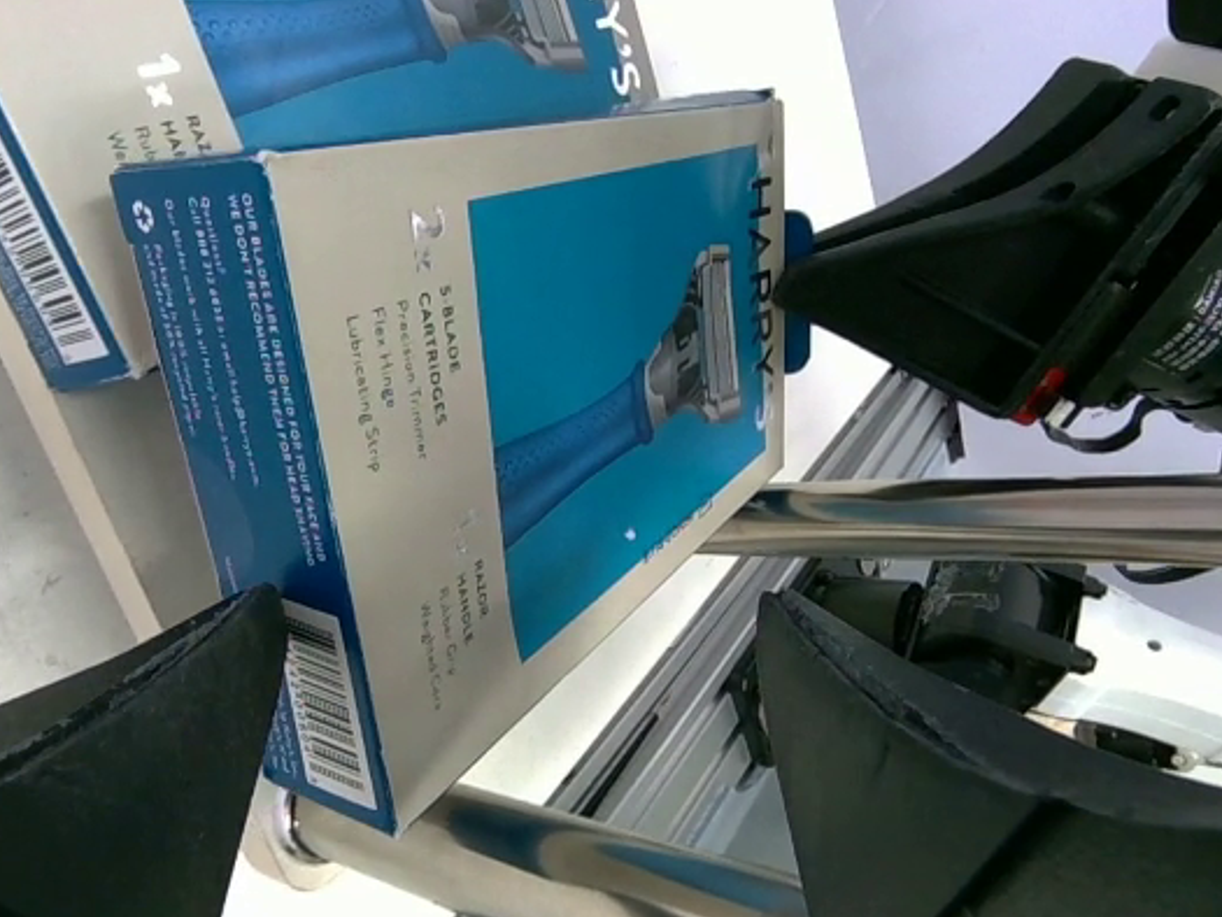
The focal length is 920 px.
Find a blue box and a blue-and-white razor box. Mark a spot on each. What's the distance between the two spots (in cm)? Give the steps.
Blue box: at (52, 59), depth ≈ 14.5 cm
Blue-and-white razor box: at (475, 366), depth ≈ 15.8 cm
Difference in the image plane ≈ 8.2 cm
Depth difference = 15.8 - 14.5 = 1.3 cm
Total distance = √(difference in the image plane² + depth difference²) = √(8.2² + 1.3²) = 8.3 cm
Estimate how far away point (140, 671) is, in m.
0.10
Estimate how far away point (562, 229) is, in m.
0.18
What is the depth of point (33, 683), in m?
0.23
